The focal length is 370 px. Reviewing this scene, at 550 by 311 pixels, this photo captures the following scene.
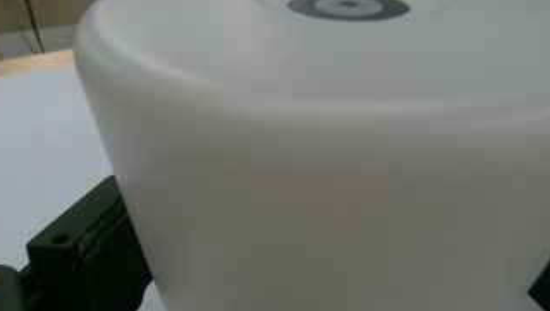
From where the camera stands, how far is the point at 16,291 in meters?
0.061

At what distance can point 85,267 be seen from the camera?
0.066 m

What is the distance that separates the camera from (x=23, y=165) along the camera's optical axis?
0.251 m

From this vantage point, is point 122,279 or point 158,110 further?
point 122,279

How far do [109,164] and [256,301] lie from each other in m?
0.230

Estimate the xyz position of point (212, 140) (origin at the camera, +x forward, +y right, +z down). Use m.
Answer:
(0.042, -0.007, -0.002)

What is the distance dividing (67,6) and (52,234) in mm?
1614

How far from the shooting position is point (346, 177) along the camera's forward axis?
40mm

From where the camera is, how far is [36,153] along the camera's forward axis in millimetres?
262

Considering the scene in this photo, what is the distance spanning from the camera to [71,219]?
0.073m

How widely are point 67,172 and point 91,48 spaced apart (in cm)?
22.8

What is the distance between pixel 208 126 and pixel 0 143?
0.967 feet

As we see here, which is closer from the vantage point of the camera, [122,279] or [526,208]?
[526,208]

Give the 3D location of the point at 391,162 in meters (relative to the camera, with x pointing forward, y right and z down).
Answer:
(0.039, 0.012, 0.001)

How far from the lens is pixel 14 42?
54.99 inches

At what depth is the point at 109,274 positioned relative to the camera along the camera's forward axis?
0.072 metres

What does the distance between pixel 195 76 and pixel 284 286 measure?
3.0 cm

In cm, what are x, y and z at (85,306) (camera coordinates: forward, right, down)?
(6.8, -3.5, 2.8)

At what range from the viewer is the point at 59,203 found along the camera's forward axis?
0.739ft
